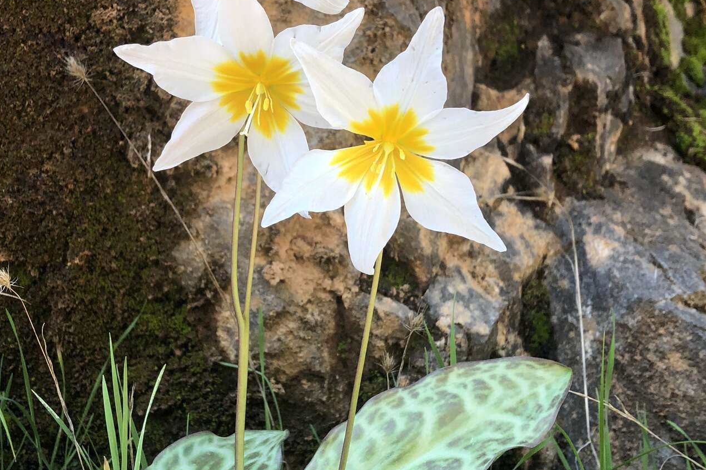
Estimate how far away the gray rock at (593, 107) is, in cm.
40.4
